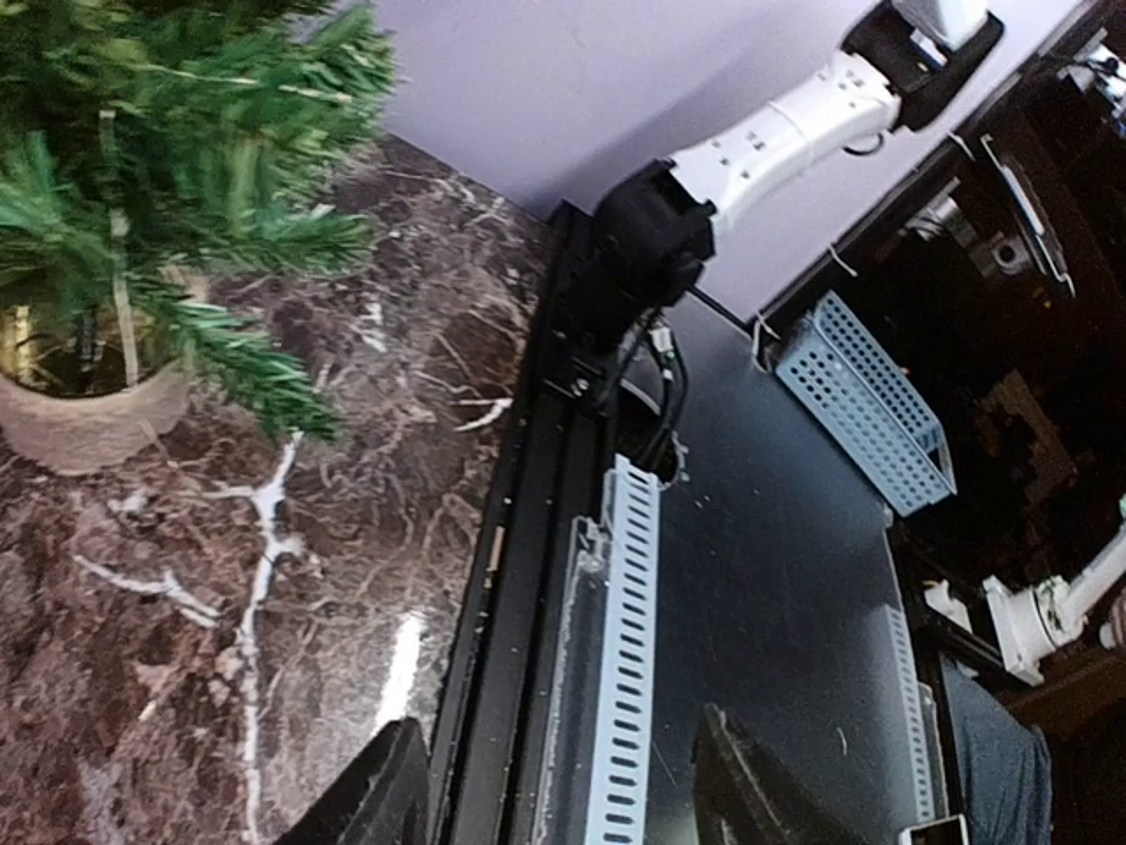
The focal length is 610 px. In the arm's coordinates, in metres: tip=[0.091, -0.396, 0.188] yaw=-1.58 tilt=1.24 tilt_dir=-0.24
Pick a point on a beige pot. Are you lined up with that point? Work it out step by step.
Beige pot: pixel (73, 435)
Where the gripper would land if it went straight down: (321, 806)
Offset right in the image ~ -0.139 m
Offset up in the image ~ 0.100 m
Image right, in the arm's axes = (cos(yaw), sin(yaw)) = (cos(-1.58), sin(-1.58)) = (-0.009, -1.000)
Image up, in the arm's axes = (-sin(yaw), cos(yaw)) = (1.000, -0.009)
Move = offset right * image right + offset up * image up = -0.139 * (-0.009, -1.000) + 0.100 * (1.000, -0.009) = (0.101, 0.138) m
New position = tip + move = (0.091, -0.396) + (0.101, 0.138) = (0.192, -0.258) m
Distance to move = sqrt(0.101**2 + 0.138**2) = 0.171 m
Lined up (within 0.02 m)? 0.171 >= 0.02, so no
